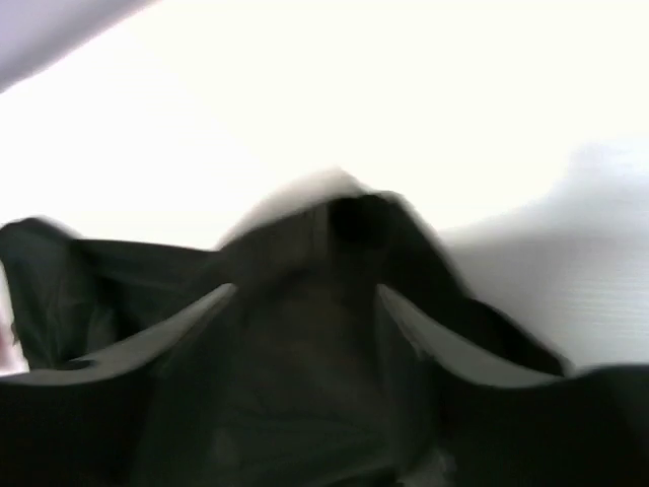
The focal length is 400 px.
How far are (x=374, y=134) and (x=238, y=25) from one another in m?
0.11

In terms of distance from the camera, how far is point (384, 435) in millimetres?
225

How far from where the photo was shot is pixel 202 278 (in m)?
0.29

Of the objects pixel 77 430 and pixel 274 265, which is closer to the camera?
pixel 77 430

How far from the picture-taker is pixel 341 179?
225 millimetres

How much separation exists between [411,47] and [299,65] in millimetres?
64

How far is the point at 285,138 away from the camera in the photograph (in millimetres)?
237

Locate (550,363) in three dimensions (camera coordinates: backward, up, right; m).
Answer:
(-0.187, -0.054, 0.107)

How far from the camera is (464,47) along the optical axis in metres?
0.18

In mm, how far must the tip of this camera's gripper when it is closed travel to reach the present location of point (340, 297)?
76

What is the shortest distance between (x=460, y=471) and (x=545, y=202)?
145 mm

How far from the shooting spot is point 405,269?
0.21 metres

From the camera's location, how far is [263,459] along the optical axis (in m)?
0.27

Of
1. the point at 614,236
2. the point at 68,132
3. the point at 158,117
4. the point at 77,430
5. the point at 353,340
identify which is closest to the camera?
the point at 77,430

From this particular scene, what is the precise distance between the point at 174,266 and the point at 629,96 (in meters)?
0.29

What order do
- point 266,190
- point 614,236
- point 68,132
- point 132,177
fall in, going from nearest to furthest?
point 614,236
point 266,190
point 132,177
point 68,132

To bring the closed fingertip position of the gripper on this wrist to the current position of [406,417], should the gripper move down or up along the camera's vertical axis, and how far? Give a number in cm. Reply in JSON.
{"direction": "down", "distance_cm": 2.6}

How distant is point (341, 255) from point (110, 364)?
0.503 ft

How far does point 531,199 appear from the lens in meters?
0.18

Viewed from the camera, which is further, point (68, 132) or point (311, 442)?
point (68, 132)

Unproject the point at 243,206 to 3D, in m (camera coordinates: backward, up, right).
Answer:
(-0.263, 0.029, -0.054)

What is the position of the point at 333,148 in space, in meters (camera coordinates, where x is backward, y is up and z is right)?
(-0.223, 0.057, 0.005)

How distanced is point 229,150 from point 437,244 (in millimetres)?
146

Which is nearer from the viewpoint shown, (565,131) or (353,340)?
(565,131)

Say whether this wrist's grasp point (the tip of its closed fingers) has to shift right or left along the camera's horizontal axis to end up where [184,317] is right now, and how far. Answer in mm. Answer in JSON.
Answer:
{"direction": "left", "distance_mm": 32}

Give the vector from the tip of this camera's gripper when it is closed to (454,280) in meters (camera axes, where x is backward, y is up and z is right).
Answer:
(-0.051, 0.001, 0.072)

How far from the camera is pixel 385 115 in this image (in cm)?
20.5
